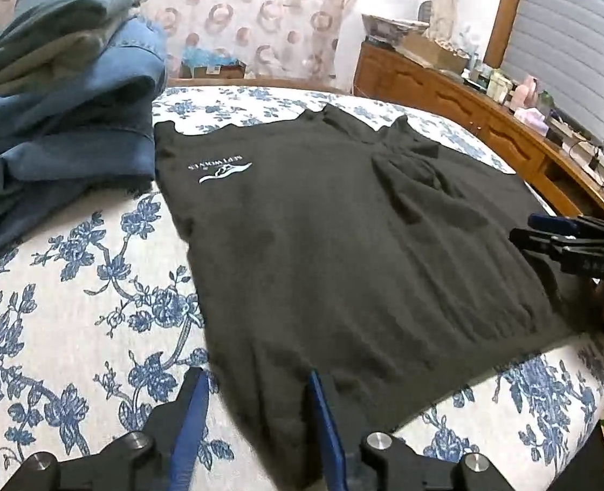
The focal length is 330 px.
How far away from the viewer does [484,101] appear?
1.326 metres

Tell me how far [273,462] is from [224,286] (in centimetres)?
8.1

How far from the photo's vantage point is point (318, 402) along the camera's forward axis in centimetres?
9.5

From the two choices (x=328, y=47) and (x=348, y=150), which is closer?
(x=348, y=150)

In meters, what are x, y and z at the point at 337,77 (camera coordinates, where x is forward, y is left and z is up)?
(2.098, -0.275, 1.162)

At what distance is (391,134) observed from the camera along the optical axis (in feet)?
1.103

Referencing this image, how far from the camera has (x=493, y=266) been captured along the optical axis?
21.4 centimetres

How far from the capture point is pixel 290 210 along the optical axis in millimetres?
199

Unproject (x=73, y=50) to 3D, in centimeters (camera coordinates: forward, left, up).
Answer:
(12.4, 11.3, 11.0)

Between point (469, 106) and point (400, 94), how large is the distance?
1.677 ft

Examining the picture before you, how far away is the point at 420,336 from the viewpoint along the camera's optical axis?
0.501 ft

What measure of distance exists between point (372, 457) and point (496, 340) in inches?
5.47

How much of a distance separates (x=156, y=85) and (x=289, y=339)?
0.162 meters

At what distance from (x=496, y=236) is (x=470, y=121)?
1.457 m

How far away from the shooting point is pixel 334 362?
0.131 m

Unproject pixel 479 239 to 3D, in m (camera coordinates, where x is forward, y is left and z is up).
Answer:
(0.233, -0.137, 0.009)

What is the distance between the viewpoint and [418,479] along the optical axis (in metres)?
0.058

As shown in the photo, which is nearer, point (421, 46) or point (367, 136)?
point (367, 136)

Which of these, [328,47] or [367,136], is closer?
[367,136]

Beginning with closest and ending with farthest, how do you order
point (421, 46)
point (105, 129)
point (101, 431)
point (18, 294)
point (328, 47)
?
point (101, 431) < point (18, 294) < point (105, 129) < point (421, 46) < point (328, 47)

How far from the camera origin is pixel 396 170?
0.813ft

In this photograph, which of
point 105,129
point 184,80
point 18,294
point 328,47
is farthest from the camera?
point 328,47

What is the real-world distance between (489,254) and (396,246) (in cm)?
8.8
